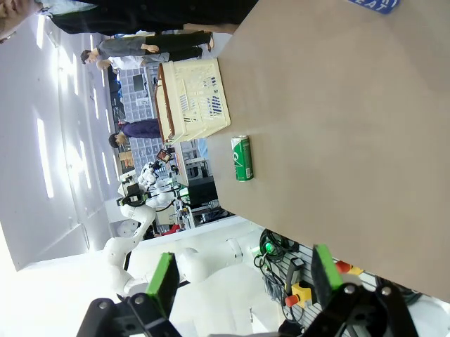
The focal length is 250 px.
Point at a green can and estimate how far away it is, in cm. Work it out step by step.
Pixel: (241, 142)
Opposite edges: (239, 136), (245, 180)
Size in pixels = √((245 − 239)² + (180 − 136)²) = 44 px
True size ≈ 12.9 cm
Depth = focal length × true size / size in pixels = 250 × 12.9 / 44 = 73.3 cm
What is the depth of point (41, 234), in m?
2.186
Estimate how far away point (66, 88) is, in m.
3.986
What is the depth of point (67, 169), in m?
3.479
